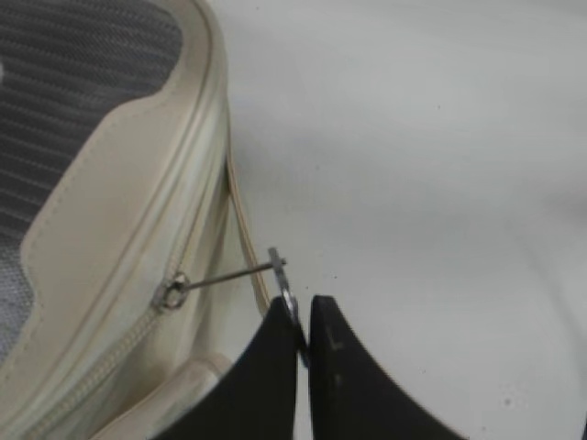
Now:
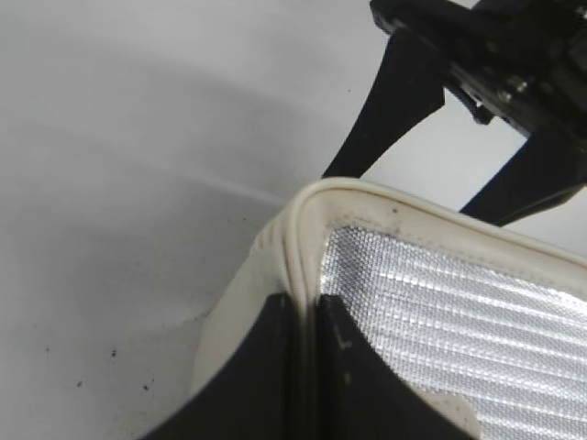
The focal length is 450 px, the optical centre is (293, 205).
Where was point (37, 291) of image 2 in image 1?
out of view
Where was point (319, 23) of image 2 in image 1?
out of view
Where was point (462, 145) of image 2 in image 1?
[352, 56]
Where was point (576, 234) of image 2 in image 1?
[458, 146]
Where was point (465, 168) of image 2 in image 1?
[346, 74]
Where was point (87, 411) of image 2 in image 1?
out of view
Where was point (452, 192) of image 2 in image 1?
[322, 93]
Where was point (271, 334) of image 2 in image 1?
on the gripper
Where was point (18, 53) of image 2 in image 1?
out of view
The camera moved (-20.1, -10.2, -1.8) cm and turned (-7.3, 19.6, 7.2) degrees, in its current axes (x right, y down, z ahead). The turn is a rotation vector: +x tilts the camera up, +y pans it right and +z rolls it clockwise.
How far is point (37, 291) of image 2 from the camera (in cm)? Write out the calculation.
In image 1: out of view, so can't triangulate
Depth by eye: about 22.5 cm
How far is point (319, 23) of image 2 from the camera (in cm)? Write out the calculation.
In image 1: out of view, so can't triangulate
Depth by eye: about 32.6 cm
